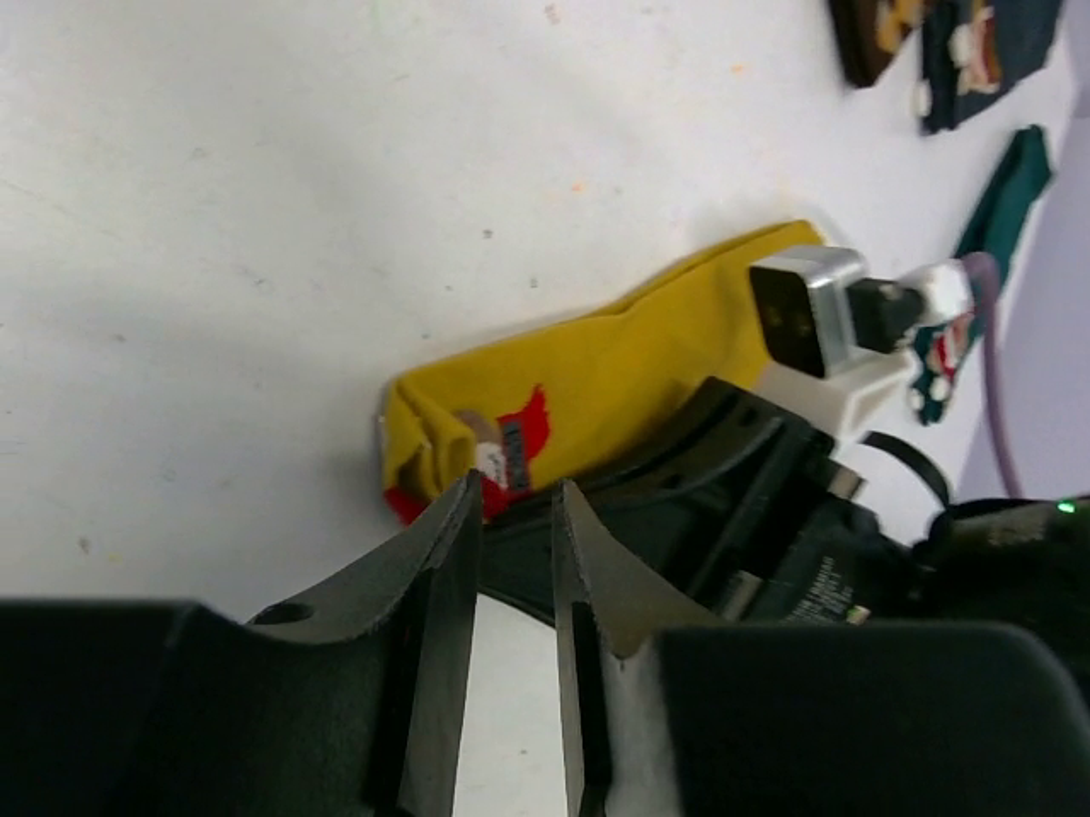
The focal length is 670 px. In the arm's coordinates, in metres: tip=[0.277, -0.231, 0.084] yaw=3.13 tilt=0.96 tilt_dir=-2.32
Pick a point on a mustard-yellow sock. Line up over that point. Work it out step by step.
Mustard-yellow sock: pixel (656, 358)
Going straight down, the gripper lands at: (354, 429)
Gap right in the picture ≈ 0.129 m
Gap up in the picture ≈ 0.011 m
Picture right, in the arm's axes = (cos(yaw), sin(yaw)) = (cos(3.13), sin(3.13)) = (-1.000, 0.012)
Picture up, in the arm's axes = (-sin(yaw), cos(yaw)) = (-0.012, -1.000)
Move = gap right × picture right + gap up × picture up = 0.129 × (-1.000, 0.012) + 0.011 × (-0.012, -1.000) = (-0.129, -0.009) m
New position = tip + move = (0.277, -0.231) + (-0.129, -0.009) = (0.148, -0.240) m
Length of the move = √((-0.129)² + (-0.009)²) = 0.129 m
Lined up before the move (within 0.02 m)? 0.129 ≥ 0.02, so no
